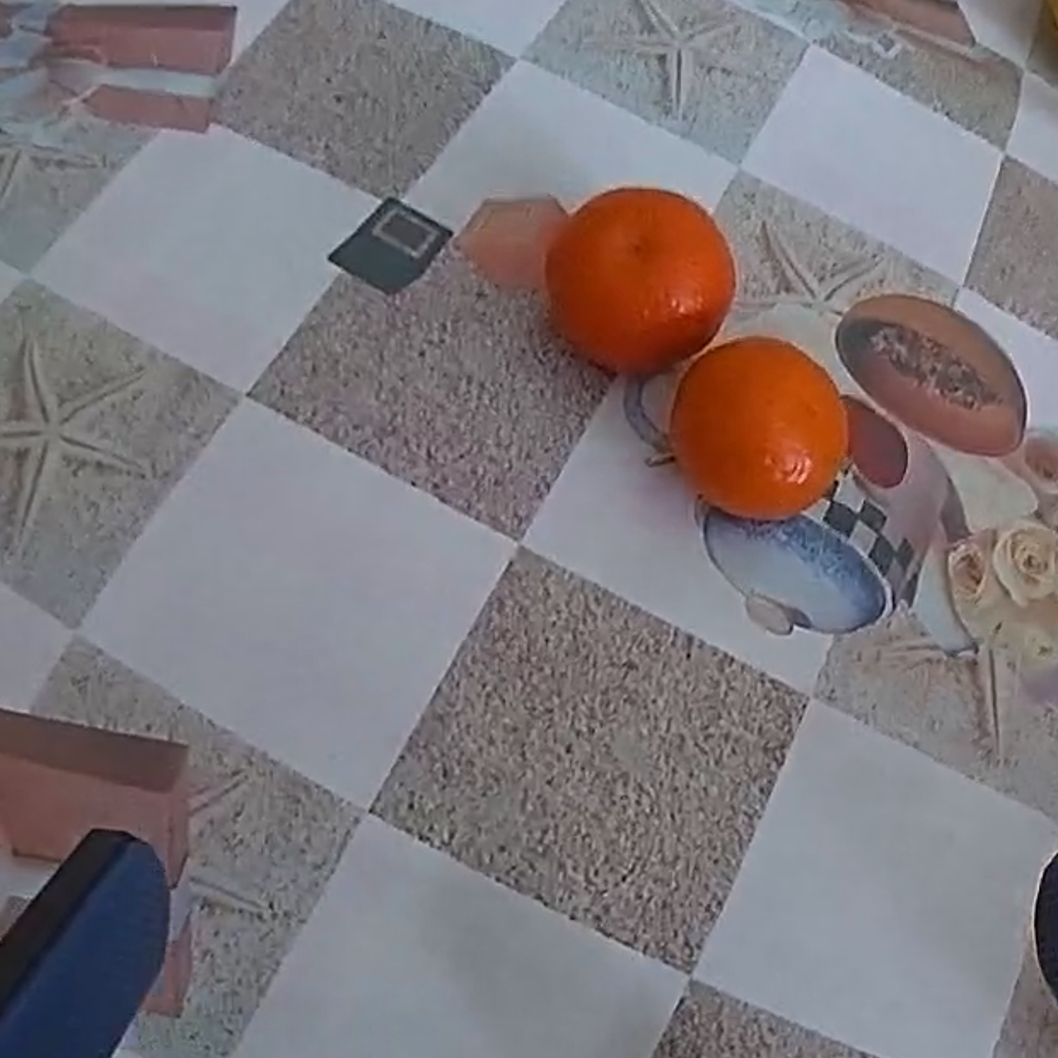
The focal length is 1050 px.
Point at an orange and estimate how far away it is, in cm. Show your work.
Pixel: (637, 265)
Edges: (572, 345), (706, 211)
Size in the image = sqrt((706 - 572)^2 + (345 - 211)^2) = 190 px
Actual size ≈ 3.9 cm
Depth = focal length * actual size / size in the image = 1050 * 3.9 / 190 = 21.6 cm
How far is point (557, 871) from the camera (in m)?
0.18
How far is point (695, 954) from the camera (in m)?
0.18
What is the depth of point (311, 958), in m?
0.17
